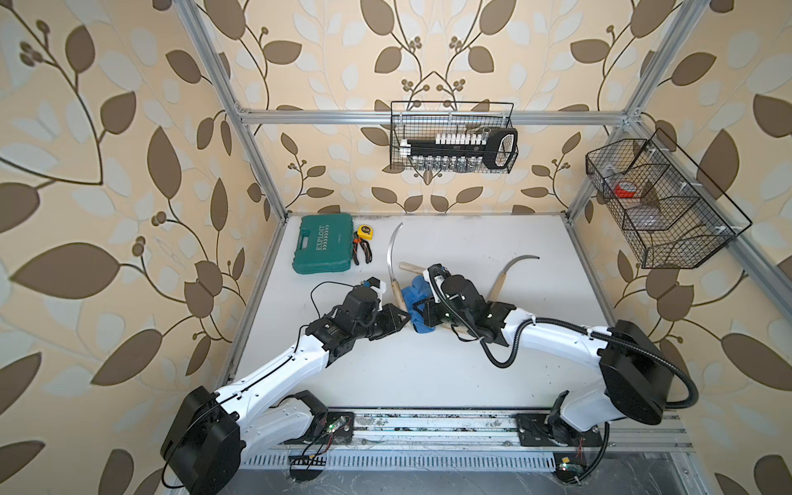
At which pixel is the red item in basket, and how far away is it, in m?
(619, 192), 0.828 m
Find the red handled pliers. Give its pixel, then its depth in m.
(357, 240), 1.135 m
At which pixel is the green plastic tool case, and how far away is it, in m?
(324, 242), 1.075 m
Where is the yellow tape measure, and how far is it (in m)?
(365, 231), 1.146 m
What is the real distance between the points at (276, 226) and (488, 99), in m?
0.933
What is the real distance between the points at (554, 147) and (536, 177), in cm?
12.2
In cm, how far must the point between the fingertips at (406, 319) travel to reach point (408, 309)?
2.5
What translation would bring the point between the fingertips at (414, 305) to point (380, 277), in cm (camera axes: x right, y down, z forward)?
-9.0, -8.1, -5.1
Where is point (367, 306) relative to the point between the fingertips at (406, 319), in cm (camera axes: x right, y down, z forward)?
-8.1, -6.9, -17.3
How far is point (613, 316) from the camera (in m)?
0.999
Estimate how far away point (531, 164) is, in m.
1.082
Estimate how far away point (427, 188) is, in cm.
116.1
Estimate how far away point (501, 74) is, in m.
0.854
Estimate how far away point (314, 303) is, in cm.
70.7
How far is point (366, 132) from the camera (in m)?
0.994
